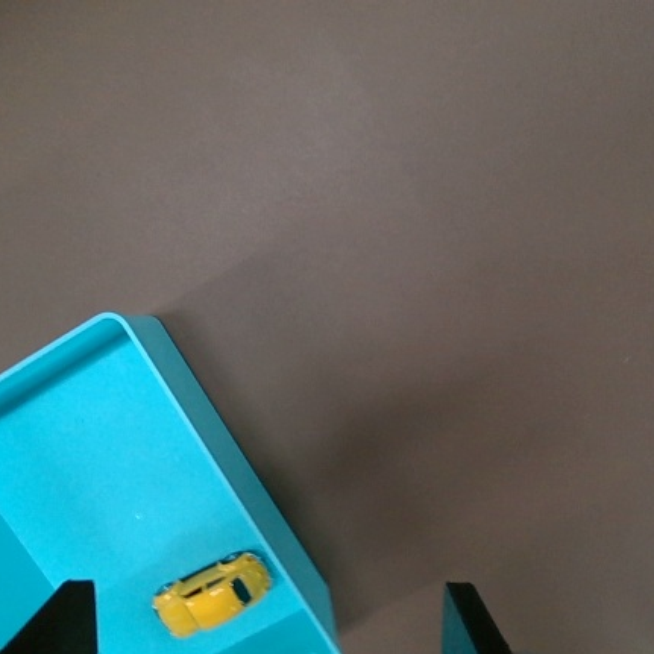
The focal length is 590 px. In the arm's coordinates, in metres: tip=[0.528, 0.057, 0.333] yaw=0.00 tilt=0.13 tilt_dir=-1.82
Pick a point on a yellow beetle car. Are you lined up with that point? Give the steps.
Yellow beetle car: at (211, 595)
Going straight down, the gripper lands at: (310, 360)
Offset right in the picture ~ -0.086 m
Offset up in the picture ~ -0.193 m
Picture right, in the arm's axes = (cos(yaw), sin(yaw)) = (cos(0.00), sin(0.00)) = (1.000, 0.000)
Picture up, in the arm's axes = (-sin(yaw), cos(yaw)) = (0.000, 1.000)
Move = offset right * picture right + offset up * picture up = -0.086 * (1.000, 0.000) + (-0.193) * (0.000, 1.000) = (-0.086, -0.193) m
Target = tip + move = (0.528, 0.057) + (-0.086, -0.193) = (0.442, -0.136) m
Length of the move = sqrt((-0.086)**2 + (-0.193)**2) = 0.211 m
Lined up (within 0.02 m)? 0.211 >= 0.02, so no
